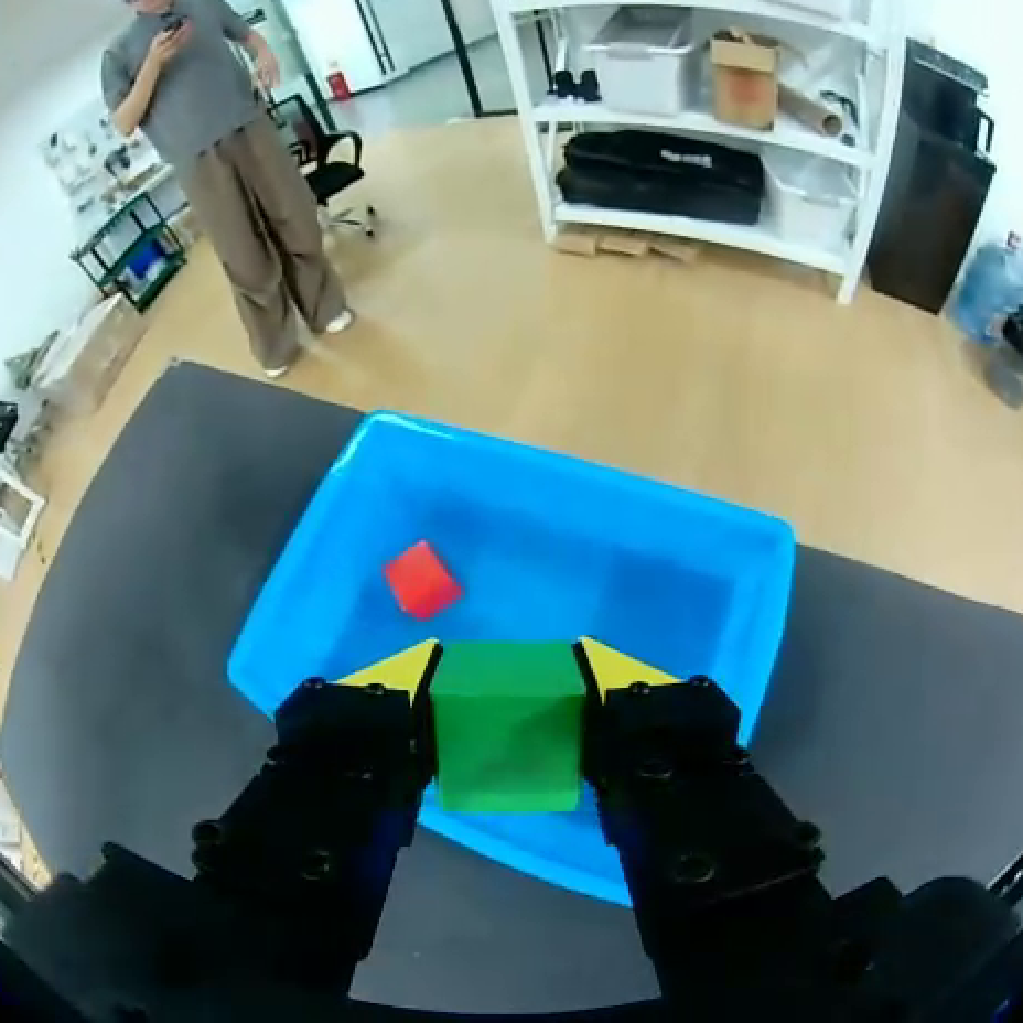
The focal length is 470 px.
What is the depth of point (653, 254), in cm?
147.0
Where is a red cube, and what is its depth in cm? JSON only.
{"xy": [424, 587], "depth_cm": 23.4}
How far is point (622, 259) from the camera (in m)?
1.49
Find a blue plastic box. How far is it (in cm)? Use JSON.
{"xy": [565, 550], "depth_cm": 25.9}
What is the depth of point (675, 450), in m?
1.09
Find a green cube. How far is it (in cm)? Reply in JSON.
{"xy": [508, 702], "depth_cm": 8.8}
